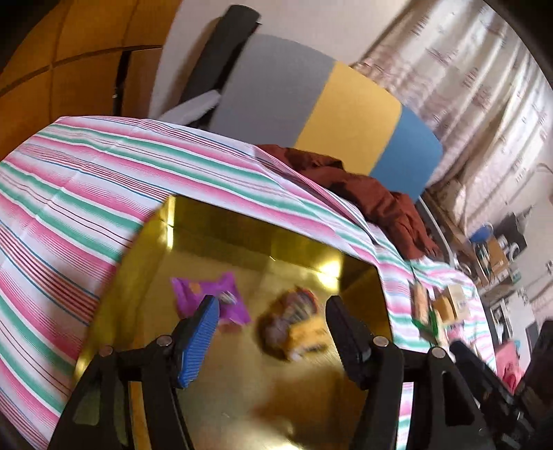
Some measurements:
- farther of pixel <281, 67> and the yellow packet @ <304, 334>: pixel <281, 67>
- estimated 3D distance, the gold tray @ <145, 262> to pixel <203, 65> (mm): 961
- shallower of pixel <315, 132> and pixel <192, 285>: pixel <192, 285>
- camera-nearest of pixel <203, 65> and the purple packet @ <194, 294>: purple packet @ <194, 294>
